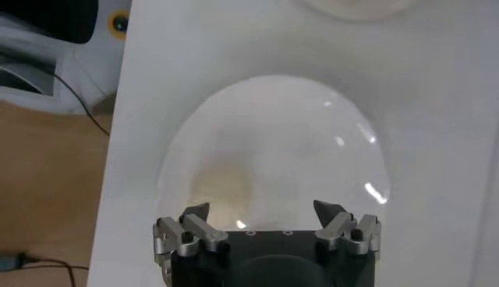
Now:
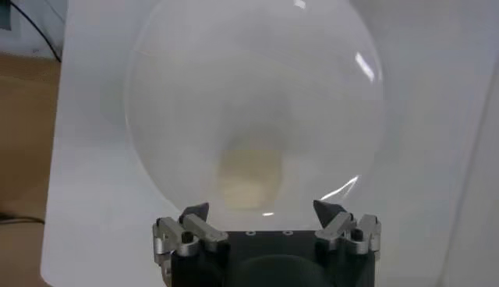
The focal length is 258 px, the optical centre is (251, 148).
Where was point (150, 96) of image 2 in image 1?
[178, 189]
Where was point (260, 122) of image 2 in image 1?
[275, 204]
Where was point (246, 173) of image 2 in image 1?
hidden
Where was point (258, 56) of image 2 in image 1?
[272, 148]
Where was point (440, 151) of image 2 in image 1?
[449, 221]
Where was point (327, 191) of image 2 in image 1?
hidden
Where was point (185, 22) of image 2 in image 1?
[208, 126]
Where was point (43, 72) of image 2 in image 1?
[75, 124]
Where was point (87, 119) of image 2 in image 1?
[124, 210]
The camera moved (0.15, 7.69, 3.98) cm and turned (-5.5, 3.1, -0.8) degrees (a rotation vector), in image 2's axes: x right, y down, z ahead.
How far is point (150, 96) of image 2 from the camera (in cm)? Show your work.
In image 1: (178, 189)
Lens distortion: small
With the camera's turn undone = (178, 189) rotated by (5.5, -3.1, 0.8) degrees = (163, 163)
Disparity in y = 163 - 96 = 67 px
Pixels from centre = 163 - 148 = 15 px
Depth = (focal length × move down - pixels from centre × move ahead) / disparity = (258 × 7.69 - 15 × 3.98) / 67 = (1984.02 - 59.7) / 67 = 1924.32 / 67 = 28.7 cm
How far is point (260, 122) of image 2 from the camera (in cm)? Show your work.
In image 1: (275, 204)
Lens distortion: small
With the camera's turn undone = (275, 204) rotated by (5.5, -3.1, 0.8) degrees = (260, 179)
Disparity in y = 179 - 122 = 57 px
Pixels from centre = 179 - 148 = 31 px
Depth = (focal length × move down - pixels from centre × move ahead) / disparity = (258 × 7.69 - 31 × 3.98) / 57 = (1984.02 - 123.38) / 57 = 1860.64 / 57 = 32.6 cm
